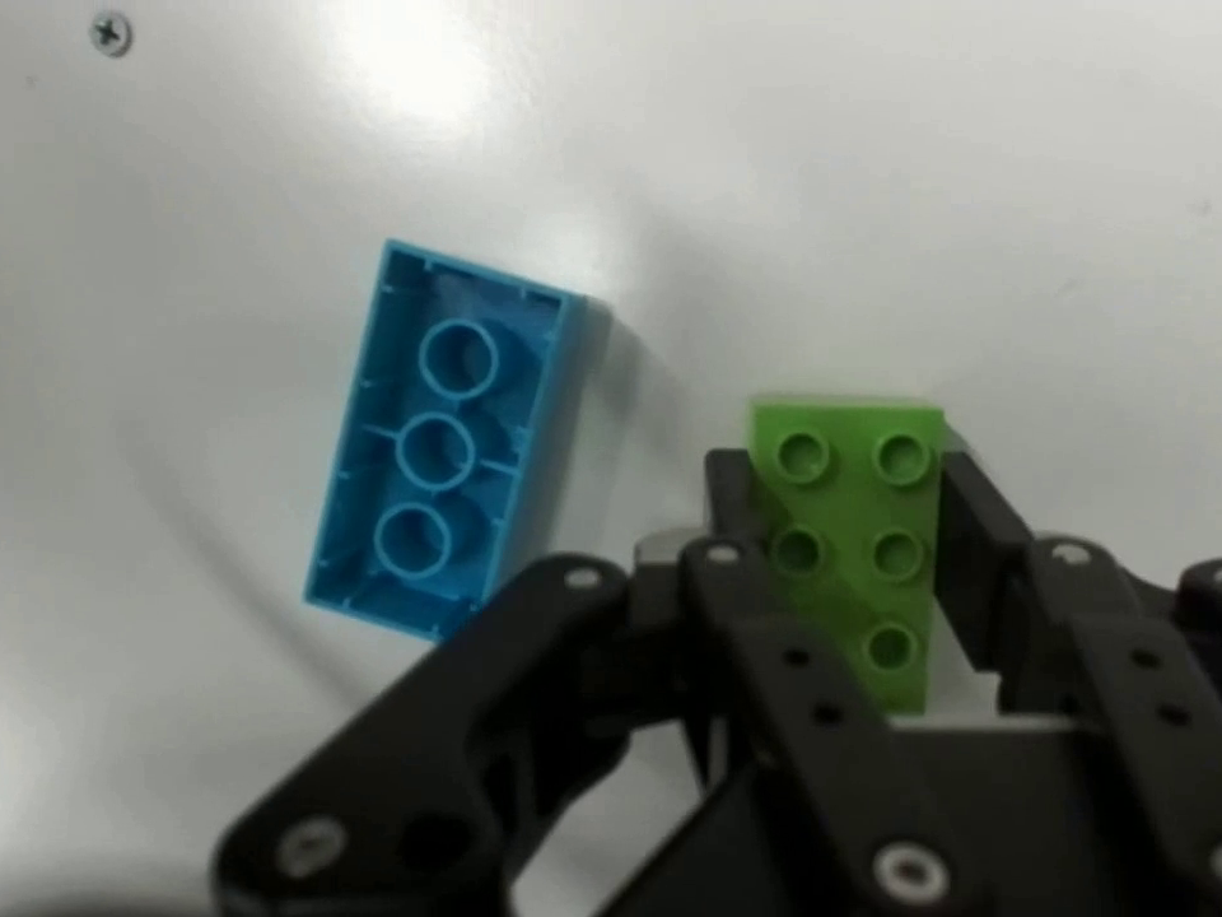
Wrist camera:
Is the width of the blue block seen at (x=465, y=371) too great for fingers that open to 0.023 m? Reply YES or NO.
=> YES
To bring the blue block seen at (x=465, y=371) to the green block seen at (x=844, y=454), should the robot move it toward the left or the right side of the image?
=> Right
